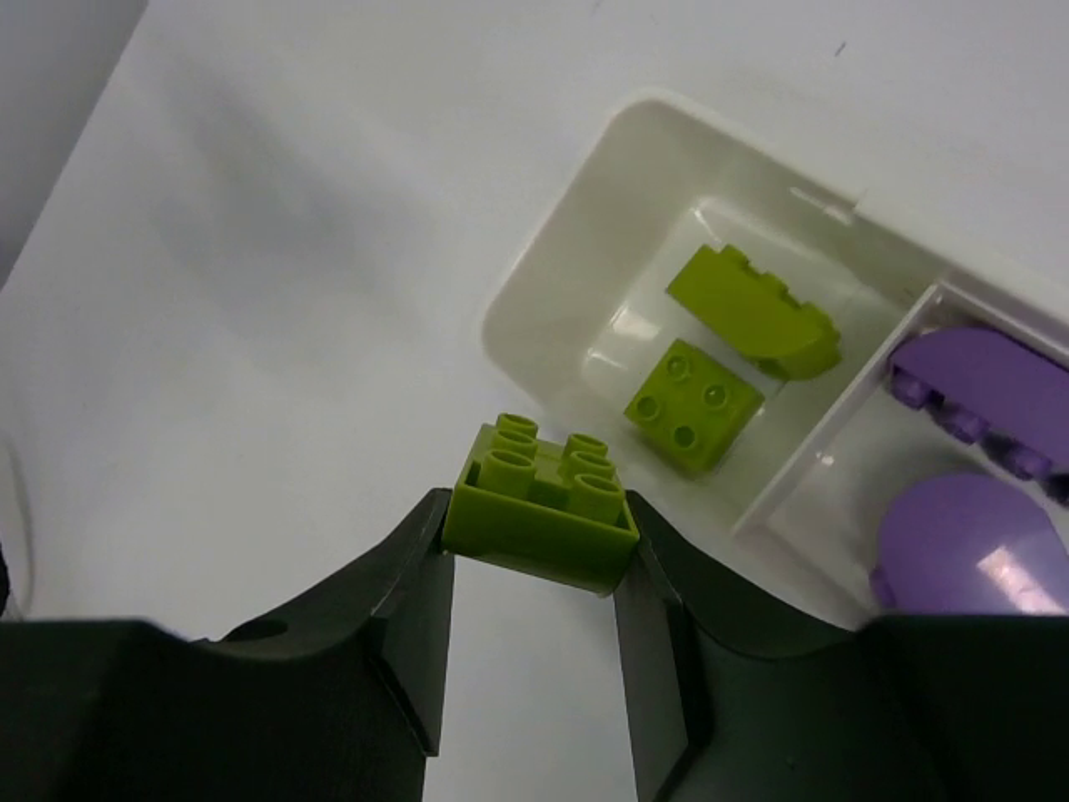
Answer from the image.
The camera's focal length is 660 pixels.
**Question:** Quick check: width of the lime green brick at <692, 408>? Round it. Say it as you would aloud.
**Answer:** Three centimetres

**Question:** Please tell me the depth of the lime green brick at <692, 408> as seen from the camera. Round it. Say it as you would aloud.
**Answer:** Twenty-one centimetres

